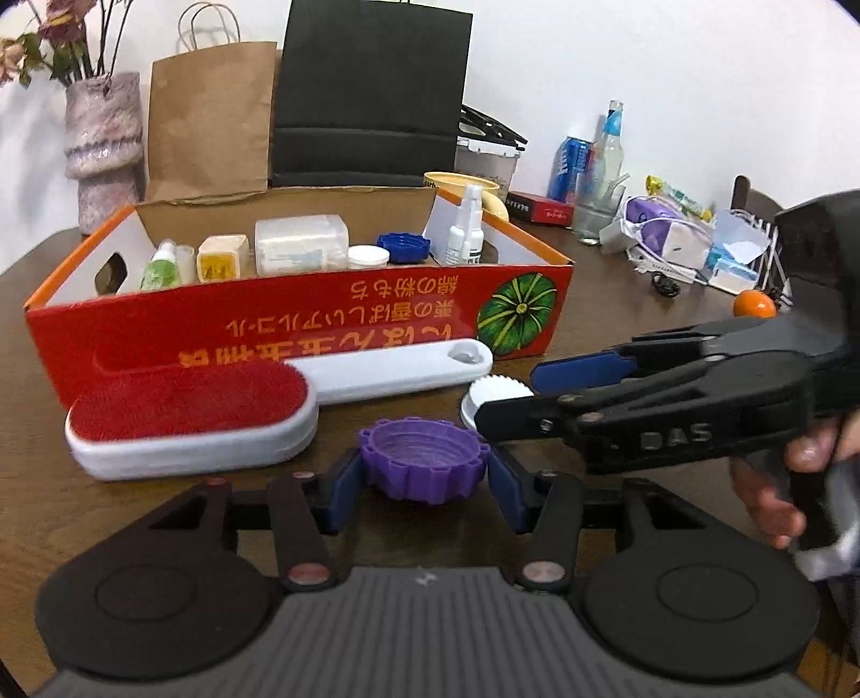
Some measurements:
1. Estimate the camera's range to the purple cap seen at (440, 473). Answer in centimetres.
roughly 13.0cm
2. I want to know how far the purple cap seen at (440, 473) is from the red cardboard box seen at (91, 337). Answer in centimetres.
roughly 17.9cm
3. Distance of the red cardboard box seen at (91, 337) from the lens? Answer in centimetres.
roughly 14.7cm
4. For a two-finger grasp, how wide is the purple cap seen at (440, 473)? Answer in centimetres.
roughly 4.4cm
